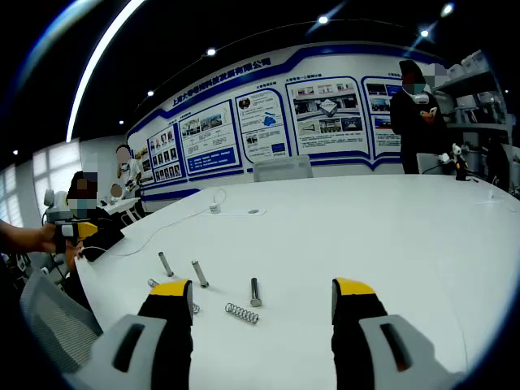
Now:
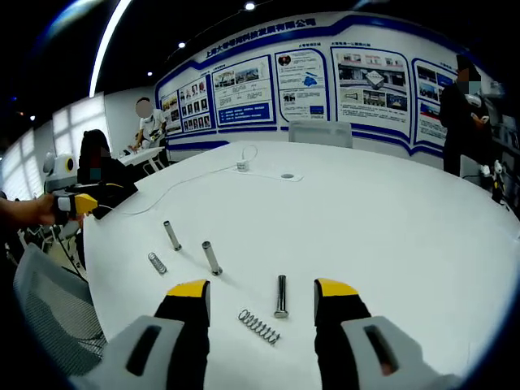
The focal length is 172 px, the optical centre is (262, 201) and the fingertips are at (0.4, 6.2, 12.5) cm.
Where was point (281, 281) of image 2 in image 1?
[254, 282]
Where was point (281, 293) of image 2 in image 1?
[254, 290]
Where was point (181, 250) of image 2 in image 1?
[174, 276]
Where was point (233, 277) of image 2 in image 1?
[218, 287]
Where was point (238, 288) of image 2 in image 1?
[222, 294]
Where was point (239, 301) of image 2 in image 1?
[224, 300]
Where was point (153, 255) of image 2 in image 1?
[152, 281]
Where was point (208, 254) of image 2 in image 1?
[197, 270]
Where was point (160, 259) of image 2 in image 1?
[157, 284]
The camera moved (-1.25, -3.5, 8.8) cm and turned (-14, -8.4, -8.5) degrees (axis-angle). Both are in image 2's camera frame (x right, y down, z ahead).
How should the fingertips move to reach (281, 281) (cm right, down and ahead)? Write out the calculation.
Same point in image 1: (254, 282)
Lens distortion: small
Corrected for the turn = (254, 282) rotated by (14, 8.4, 8.5) degrees = (271, 235)
Shift in y = 235 − 281 = -46 px
Pixels from centre = 235 − 201 = 34 px
Depth = (focal length × move down − pixels from centre × move ahead) / shift = (172 × (-3.5) − 34 × 8.8) / (-46) = (-602 − 299.2) / (-46) = -901.2 / (-46) = 19.6 cm
Right of the camera ≈ 2.3 cm
Down from the camera ≈ 10.0 cm
Offset = (right, down, depth) − fingertips = (2.3, 10.0, 19.6) − (0.4, 6.2, 12.5) = (1.9, 3.8, 7.1) cm
Would closing now pinch that exact spot? no
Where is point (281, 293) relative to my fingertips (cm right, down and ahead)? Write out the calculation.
Same point in image 1: (254, 290)
Lens distortion: large, but it mostly cancels out here
Corrected for the turn = (254, 290) rotated by (14, 8.4, 8.5) degrees = (270, 242)
Shift in y = 242 − 293 = -51 px
Pixels from centre = 242 − 201 = 41 px
Depth = (focal length × move down − pixels from centre × move ahead) / shift = (172 × (-3.5) − 41 × 8.8) / (-51) = (-602 − 360.8) / (-51) = -962.8 / (-51) = 18.9 cm
Right of the camera ≈ 2.3 cm
Down from the camera ≈ 11.4 cm
Offset = (right, down, depth) − fingertips = (2.3, 11.4, 18.9) − (0.4, 6.2, 12.5) = (1.9, 5.2, 6.4) cm
Would closing now pinch that exact spot? no
